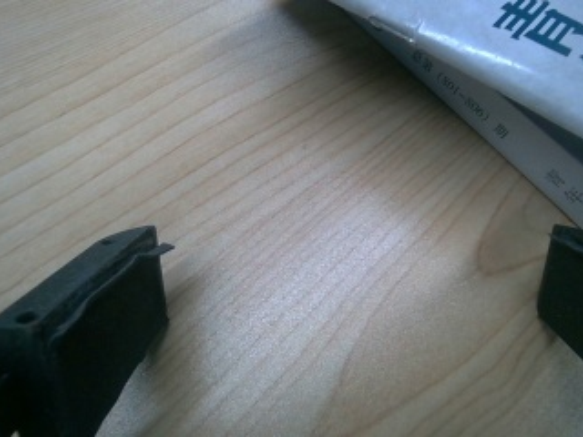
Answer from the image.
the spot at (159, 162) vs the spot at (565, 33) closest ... The spot at (565, 33).
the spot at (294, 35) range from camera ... 140 millimeters.
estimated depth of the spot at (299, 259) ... 103 millimeters.
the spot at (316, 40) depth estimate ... 138 millimeters.
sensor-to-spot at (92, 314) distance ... 64 millimeters.
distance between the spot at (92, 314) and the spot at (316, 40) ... 115 millimeters.
